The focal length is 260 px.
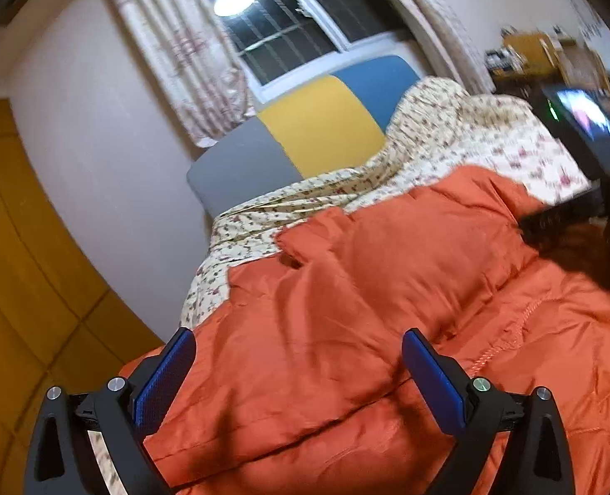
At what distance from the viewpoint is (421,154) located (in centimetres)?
91.2

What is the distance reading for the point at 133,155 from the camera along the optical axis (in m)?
1.099

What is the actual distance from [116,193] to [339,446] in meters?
1.562

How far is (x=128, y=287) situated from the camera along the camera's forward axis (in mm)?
1348

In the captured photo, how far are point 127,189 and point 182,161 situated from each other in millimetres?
372

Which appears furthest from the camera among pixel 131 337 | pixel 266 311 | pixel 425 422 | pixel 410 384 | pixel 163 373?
pixel 131 337

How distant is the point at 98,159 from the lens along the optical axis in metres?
1.053

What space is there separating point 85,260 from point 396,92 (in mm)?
1985

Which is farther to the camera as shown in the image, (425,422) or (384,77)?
(384,77)

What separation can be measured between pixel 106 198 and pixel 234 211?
0.915 m

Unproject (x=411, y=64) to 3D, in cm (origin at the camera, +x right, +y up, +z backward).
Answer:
(63.0, 109.5, -113.8)

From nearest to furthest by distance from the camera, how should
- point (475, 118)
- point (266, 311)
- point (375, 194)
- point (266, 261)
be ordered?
point (266, 311)
point (266, 261)
point (375, 194)
point (475, 118)

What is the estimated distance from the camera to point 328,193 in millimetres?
911

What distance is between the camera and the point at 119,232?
48.16 inches

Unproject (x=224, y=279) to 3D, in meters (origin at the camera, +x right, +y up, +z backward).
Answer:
(-0.198, -0.078, -0.605)

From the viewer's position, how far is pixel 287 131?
92.7cm

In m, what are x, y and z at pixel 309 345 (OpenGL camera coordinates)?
(0.003, -0.067, -0.168)

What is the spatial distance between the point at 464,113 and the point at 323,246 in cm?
101.2

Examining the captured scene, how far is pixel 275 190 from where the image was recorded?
0.949 m

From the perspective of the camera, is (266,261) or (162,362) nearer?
(162,362)

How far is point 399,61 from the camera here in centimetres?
94.2

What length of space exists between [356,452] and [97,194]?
1.665 meters

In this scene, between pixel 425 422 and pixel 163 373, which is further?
pixel 425 422
